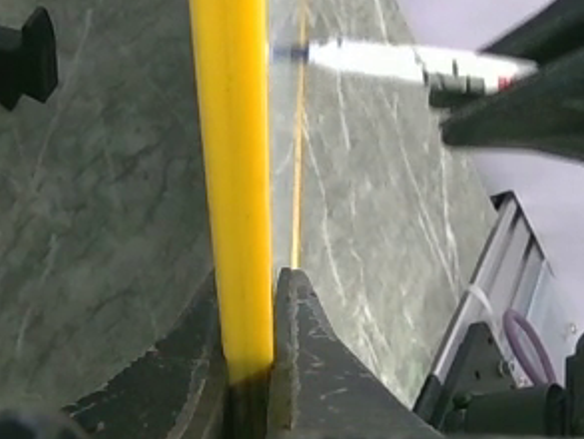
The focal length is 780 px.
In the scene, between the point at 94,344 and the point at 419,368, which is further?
the point at 419,368

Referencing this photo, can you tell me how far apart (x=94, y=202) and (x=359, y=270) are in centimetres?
18.9

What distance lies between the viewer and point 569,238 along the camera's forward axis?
0.697 metres

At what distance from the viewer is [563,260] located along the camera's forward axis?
28.01 inches

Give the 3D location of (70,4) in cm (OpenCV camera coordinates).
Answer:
(-9.0, -8.7, 31.5)

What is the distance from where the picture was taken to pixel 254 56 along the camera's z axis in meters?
0.075

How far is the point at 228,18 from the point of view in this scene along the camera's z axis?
71mm

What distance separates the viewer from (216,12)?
0.071 metres

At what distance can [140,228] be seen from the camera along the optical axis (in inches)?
12.21

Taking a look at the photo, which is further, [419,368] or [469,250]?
[469,250]

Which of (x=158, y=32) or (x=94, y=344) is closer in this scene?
(x=94, y=344)

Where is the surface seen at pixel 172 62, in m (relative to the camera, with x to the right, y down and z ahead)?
(-0.055, -0.072, 0.358)

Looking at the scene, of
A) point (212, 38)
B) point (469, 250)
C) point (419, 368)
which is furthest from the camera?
point (469, 250)

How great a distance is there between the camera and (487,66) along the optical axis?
0.225 meters

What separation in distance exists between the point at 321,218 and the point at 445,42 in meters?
0.294

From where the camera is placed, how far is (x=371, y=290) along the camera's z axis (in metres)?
0.446

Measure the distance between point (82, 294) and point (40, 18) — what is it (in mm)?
95

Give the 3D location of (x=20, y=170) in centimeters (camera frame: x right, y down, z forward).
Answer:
(-9.4, -1.7, 27.1)

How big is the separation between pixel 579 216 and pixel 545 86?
497 mm

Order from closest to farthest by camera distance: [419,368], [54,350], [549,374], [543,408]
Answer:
[54,350] → [543,408] → [419,368] → [549,374]

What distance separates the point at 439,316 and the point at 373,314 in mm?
86

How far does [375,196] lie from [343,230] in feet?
0.180

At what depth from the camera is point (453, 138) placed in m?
0.241
